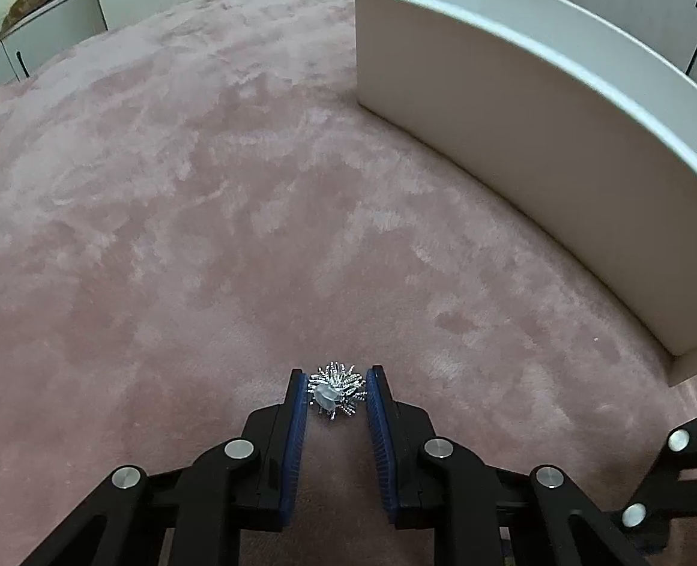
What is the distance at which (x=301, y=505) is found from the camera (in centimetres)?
10.9

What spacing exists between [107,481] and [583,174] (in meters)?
0.208

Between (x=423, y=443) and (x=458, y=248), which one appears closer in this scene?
(x=423, y=443)

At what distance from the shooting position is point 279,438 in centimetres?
8.4

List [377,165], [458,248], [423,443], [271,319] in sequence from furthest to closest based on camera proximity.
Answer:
[377,165] > [458,248] > [271,319] > [423,443]

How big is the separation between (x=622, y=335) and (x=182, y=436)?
207 millimetres

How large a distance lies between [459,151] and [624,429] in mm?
177

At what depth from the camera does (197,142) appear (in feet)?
0.660

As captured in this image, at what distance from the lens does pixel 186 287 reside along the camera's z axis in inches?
5.77

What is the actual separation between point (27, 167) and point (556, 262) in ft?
1.118

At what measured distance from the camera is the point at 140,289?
0.141m

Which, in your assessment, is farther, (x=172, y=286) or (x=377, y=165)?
(x=377, y=165)

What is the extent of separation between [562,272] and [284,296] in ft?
0.459

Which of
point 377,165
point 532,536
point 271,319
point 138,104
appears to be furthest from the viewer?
point 138,104

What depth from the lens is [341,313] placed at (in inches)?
5.85

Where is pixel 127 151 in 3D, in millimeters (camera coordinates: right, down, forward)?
(-138, -84, 191)

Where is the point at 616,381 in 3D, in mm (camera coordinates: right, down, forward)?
(130, 47, 139)

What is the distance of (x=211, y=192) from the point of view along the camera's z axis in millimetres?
178

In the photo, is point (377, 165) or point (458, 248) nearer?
point (458, 248)

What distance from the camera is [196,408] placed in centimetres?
11.9

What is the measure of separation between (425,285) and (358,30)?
0.166 meters

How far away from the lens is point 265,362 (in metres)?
0.135

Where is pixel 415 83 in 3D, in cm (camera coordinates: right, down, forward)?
(4.0, -11.7, 19.1)
